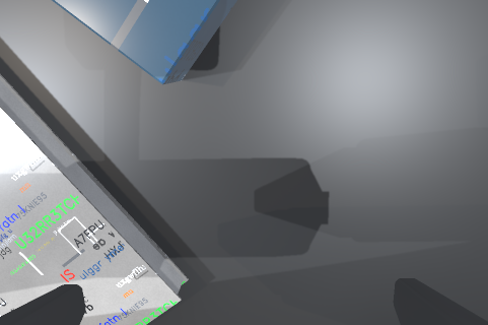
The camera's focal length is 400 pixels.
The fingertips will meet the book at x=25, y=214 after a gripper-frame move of 3.8 inches left, 0.1 inches up and 2.2 inches forward.
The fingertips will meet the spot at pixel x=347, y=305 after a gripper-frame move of 2.0 inches right, 2.1 inches down and 2.8 inches forward.
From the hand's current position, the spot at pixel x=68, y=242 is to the left.
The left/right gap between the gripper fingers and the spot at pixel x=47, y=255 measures 3.5 inches left.
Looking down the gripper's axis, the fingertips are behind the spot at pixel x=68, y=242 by 2.2 inches.
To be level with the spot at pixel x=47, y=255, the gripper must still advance 2.2 inches.
